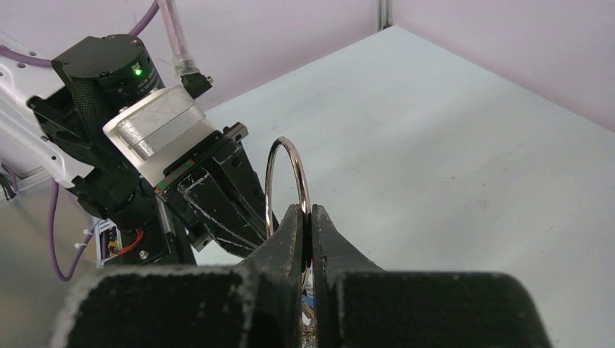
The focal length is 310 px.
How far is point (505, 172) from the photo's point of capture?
504mm

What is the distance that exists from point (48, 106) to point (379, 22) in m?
0.867

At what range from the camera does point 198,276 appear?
1.34 inches

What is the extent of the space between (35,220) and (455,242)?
774mm

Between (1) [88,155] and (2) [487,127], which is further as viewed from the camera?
(2) [487,127]

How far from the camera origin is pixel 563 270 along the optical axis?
1.303 feet

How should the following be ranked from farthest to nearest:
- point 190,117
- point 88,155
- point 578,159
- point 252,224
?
point 578,159
point 88,155
point 252,224
point 190,117

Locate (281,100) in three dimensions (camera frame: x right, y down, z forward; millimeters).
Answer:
(-66, -175, 731)

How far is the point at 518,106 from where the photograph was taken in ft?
1.942

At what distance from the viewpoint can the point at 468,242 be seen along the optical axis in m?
0.441

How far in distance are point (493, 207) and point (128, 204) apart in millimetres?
570

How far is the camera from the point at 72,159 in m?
0.415

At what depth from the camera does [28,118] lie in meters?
0.296

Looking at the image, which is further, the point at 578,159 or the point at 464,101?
the point at 464,101

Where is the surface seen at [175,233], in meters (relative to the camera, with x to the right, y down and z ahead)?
(-0.235, 0.102, 0.541)

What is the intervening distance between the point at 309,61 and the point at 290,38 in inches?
3.83

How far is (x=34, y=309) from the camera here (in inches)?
19.14
